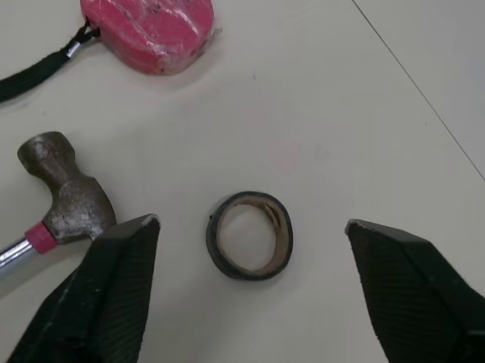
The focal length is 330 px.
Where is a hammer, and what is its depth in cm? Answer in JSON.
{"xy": [61, 207], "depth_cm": 13.0}
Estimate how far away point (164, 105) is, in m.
0.164
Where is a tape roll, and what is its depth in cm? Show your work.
Pixel: (279, 235)
Edge pixels: (249, 191), (249, 280)
Size in pixels = 280 - 191 = 89 px
Real size ≈ 4.2 cm
Distance = focal length · real size / size in pixels = 330 · 4.2 / 89 = 15.6 cm
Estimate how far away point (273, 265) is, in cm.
15.5
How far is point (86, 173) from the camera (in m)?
0.147
